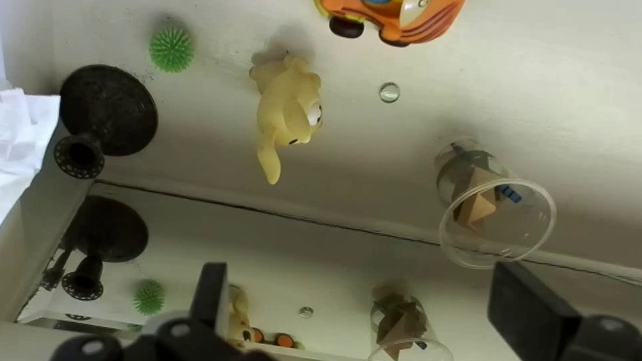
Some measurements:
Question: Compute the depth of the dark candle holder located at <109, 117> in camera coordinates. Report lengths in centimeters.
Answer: about 47.6 centimeters

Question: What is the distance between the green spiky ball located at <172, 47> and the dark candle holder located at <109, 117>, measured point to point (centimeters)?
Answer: about 10.4 centimeters

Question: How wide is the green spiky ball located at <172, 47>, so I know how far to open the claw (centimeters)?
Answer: about 3.8 centimeters

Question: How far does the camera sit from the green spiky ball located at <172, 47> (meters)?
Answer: about 0.419 meters

